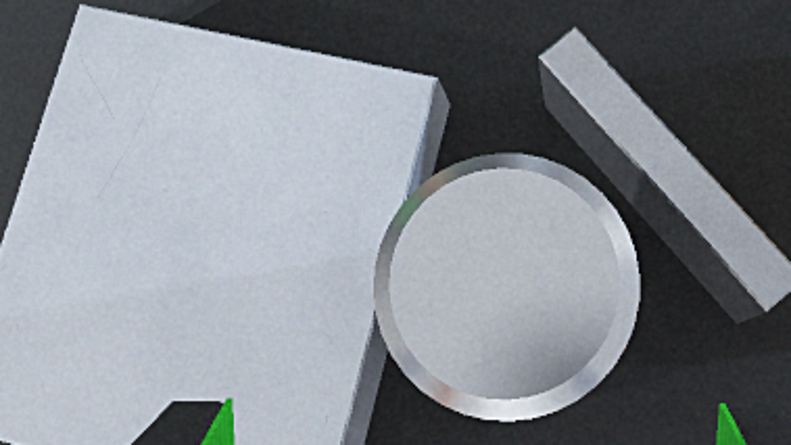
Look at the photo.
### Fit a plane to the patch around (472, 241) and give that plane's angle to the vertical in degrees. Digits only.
90

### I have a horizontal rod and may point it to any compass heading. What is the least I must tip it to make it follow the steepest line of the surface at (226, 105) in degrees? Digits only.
0

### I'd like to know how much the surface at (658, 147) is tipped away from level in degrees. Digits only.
0

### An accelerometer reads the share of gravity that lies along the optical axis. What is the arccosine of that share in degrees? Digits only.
14

